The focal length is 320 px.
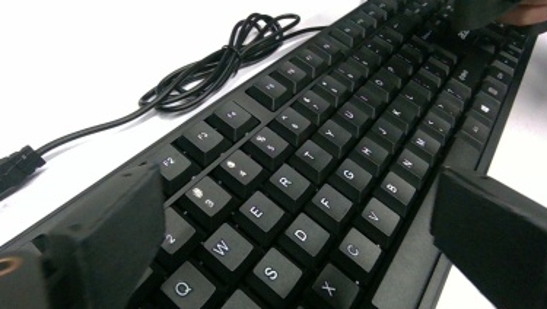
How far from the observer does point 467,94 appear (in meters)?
0.201

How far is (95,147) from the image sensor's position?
149 millimetres

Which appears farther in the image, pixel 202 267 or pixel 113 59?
pixel 113 59

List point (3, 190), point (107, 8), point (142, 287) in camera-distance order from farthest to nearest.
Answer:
1. point (107, 8)
2. point (3, 190)
3. point (142, 287)

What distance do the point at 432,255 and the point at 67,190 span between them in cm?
15.6

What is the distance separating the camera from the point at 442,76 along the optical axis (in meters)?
0.207

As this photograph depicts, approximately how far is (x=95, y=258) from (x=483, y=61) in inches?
10.58

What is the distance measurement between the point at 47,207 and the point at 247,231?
8.4cm

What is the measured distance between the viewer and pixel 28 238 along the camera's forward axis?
94 millimetres

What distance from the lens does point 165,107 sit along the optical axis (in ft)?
0.545

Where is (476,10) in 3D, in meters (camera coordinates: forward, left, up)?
(0.184, -0.117, 0.083)

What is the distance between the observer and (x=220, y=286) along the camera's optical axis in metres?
0.107

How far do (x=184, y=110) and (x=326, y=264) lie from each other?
0.349 ft

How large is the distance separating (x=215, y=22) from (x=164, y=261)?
0.183 meters

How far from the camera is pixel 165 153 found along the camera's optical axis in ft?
0.423

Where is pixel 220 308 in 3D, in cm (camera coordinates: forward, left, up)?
(10.1, 1.7, -5.0)

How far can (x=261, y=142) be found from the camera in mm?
143

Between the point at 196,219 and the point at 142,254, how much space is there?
0.043 m

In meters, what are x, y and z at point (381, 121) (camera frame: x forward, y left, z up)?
(0.168, -0.057, 0.017)

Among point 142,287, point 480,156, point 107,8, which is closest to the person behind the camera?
point 142,287

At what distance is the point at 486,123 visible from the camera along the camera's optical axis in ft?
0.616
